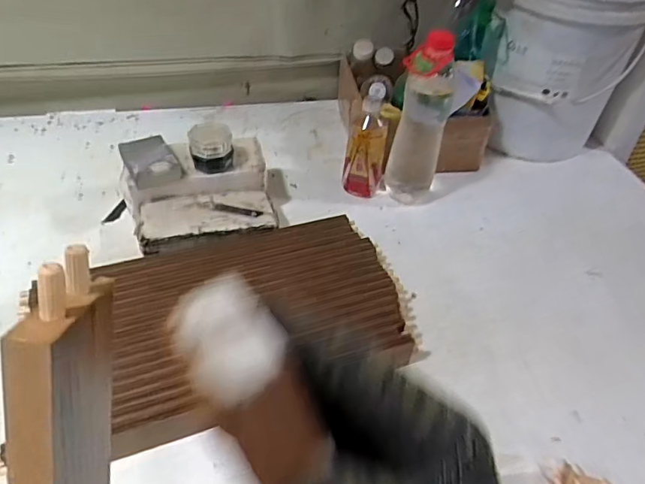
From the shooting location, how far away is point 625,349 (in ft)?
2.291

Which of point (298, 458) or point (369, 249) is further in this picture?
point (369, 249)

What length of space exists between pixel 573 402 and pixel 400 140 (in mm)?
480

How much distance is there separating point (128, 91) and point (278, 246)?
0.630m

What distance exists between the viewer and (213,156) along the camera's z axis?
79.6cm

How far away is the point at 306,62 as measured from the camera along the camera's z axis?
1140mm

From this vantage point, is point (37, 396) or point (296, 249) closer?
point (37, 396)

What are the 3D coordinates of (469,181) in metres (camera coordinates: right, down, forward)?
(0.288, -0.118, 1.002)

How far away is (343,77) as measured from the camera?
3.909 feet

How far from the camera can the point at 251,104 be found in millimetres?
1199

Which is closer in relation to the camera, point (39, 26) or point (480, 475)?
point (480, 475)

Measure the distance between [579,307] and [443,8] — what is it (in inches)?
26.34

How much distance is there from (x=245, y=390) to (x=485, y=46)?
1055 mm

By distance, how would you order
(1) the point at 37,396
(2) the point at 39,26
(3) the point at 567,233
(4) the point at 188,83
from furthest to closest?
1. (4) the point at 188,83
2. (2) the point at 39,26
3. (3) the point at 567,233
4. (1) the point at 37,396

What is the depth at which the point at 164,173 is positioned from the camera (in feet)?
2.553

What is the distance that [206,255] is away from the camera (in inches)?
29.09

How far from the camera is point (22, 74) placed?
106.8cm

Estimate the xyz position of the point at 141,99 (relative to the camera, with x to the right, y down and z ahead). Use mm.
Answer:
(-410, -322, 1157)

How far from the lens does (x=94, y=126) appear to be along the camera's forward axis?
3.501ft

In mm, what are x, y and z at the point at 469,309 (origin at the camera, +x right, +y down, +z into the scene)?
(213, 97, 741)

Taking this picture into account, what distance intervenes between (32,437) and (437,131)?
0.760 metres

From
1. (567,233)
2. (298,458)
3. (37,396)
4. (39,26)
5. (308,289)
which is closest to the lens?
(298,458)

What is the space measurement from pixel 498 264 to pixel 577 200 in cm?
28.9
